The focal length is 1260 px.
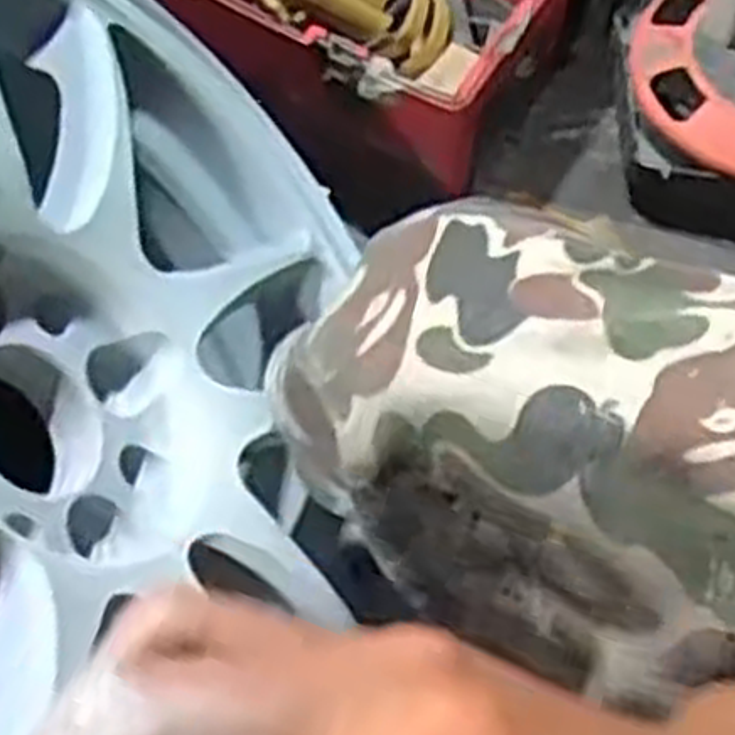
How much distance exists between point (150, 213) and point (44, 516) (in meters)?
0.209

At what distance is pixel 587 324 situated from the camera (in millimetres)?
383

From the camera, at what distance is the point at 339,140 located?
2.905 ft

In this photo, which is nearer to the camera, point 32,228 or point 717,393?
point 717,393

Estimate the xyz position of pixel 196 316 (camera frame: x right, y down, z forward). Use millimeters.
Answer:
(-72, -22, 548)

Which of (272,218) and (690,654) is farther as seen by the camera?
(272,218)

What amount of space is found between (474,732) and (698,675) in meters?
0.194

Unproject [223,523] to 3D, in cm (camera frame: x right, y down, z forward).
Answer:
(-5.6, 6.1, 51.5)

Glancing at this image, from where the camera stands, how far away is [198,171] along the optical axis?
0.636 m

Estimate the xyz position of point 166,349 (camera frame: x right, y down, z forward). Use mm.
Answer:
(-83, -8, 540)

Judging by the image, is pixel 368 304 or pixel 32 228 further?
pixel 32 228

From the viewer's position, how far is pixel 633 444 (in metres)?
0.377

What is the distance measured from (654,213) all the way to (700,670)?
1.852 ft

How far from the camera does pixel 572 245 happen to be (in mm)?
397

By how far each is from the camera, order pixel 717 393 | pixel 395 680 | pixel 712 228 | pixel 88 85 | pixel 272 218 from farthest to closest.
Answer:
pixel 712 228 → pixel 272 218 → pixel 88 85 → pixel 717 393 → pixel 395 680

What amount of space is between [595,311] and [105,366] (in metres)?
0.242

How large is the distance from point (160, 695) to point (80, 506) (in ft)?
0.946

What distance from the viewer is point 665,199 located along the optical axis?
35.37 inches

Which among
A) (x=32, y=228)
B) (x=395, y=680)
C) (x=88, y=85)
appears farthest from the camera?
(x=88, y=85)

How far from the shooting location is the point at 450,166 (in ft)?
2.745

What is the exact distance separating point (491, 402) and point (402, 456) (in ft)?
0.117

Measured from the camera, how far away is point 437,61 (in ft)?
3.129

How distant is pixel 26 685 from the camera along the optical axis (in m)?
0.419
